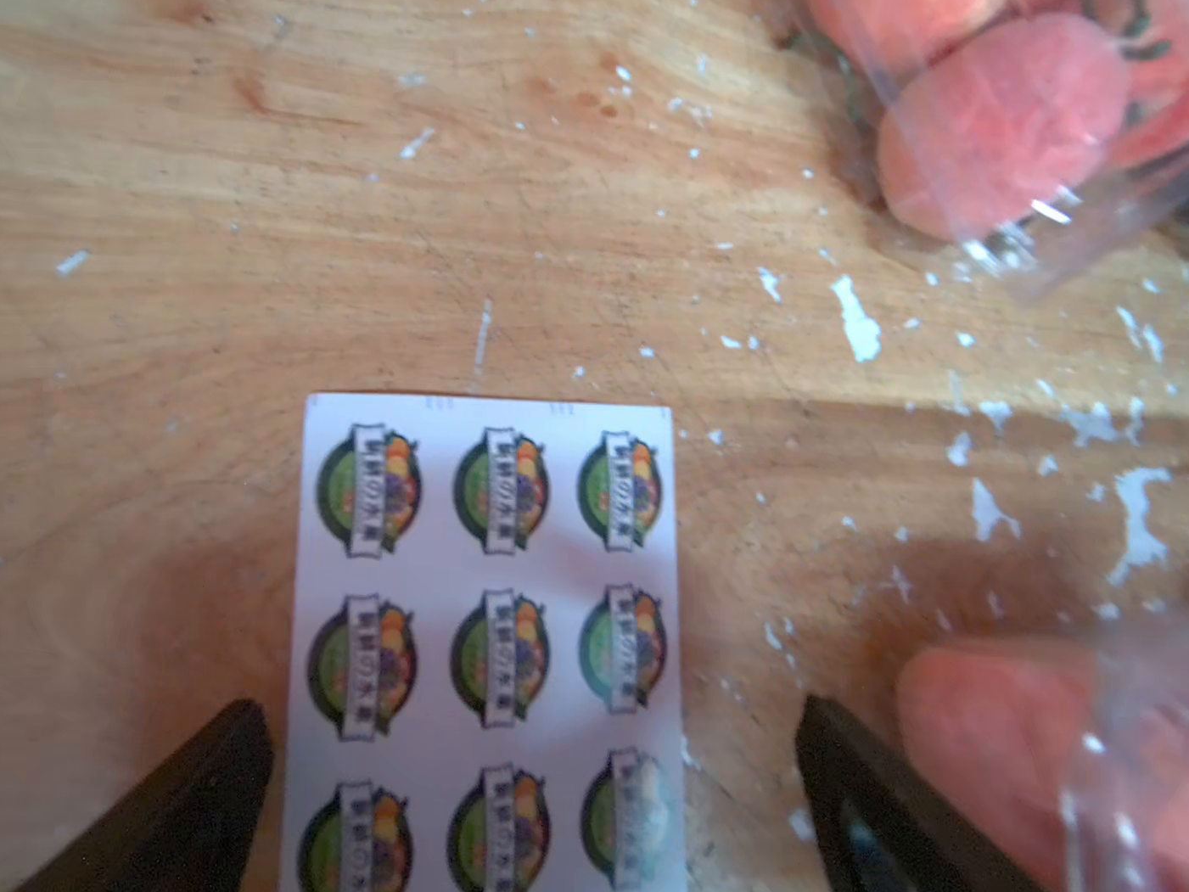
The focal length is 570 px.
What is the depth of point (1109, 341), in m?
0.157
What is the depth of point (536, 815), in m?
0.105
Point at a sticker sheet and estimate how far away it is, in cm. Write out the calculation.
Location: (484, 800)
Opposite edges: (291, 663), (679, 663)
Size in the image = 679 − 291 = 388 px
True size ≈ 7.4 cm
Distance from the camera = focal length × true size ÷ size in the image = 570 × 7.4 ÷ 388 = 10.9 cm
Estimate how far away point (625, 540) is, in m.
0.117
